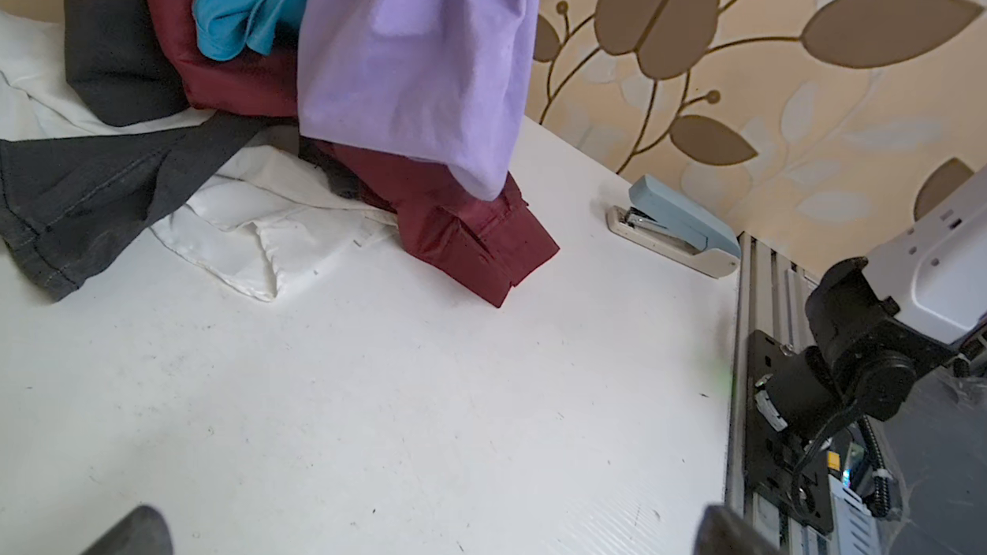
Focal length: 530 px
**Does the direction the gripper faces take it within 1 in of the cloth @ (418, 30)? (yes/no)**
no

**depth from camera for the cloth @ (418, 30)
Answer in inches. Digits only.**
13.0

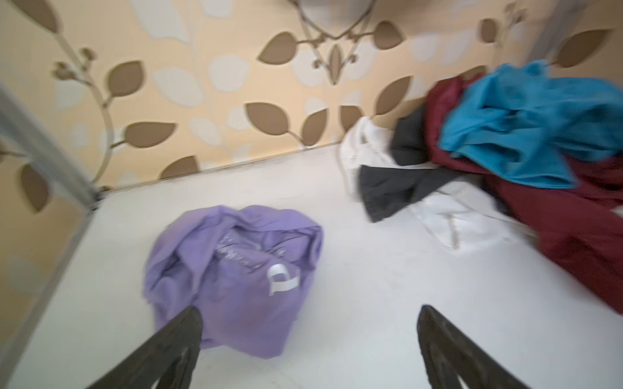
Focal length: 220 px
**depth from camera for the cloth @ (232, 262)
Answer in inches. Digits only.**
10.7

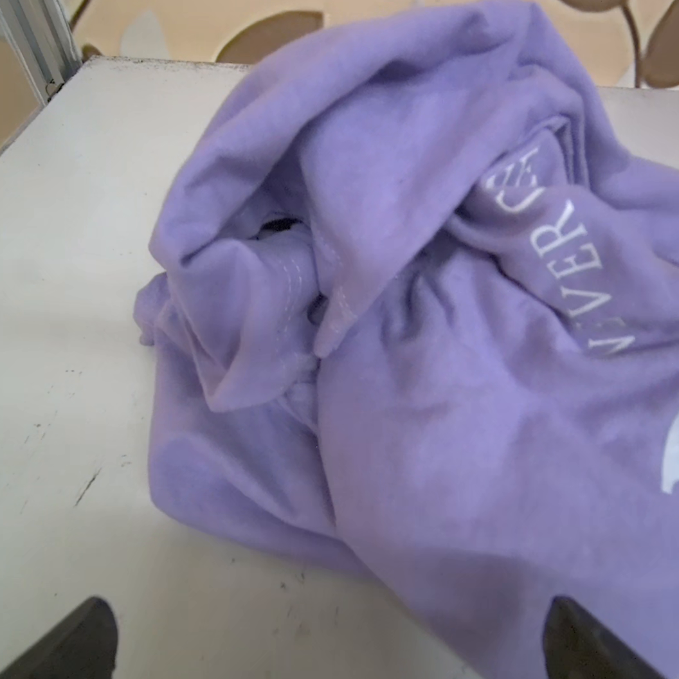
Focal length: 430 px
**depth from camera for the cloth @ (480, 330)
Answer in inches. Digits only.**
4.8

